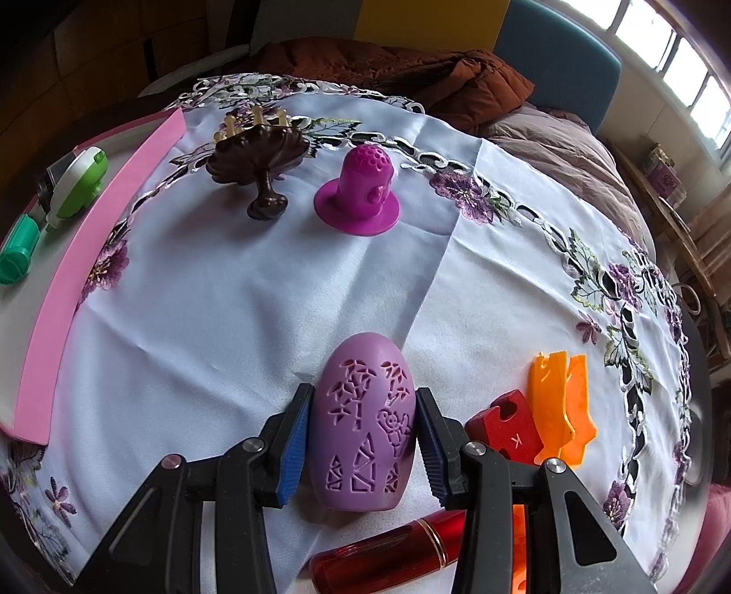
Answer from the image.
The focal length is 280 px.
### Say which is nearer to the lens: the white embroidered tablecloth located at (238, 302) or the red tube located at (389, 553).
red tube

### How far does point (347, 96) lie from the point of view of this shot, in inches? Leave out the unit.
10.2

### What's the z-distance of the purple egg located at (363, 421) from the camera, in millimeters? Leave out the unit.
95

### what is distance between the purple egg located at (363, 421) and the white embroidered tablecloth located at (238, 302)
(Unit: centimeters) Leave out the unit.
8.7

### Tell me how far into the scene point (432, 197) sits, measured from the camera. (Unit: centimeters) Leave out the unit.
19.2

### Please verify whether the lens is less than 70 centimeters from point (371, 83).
Yes.

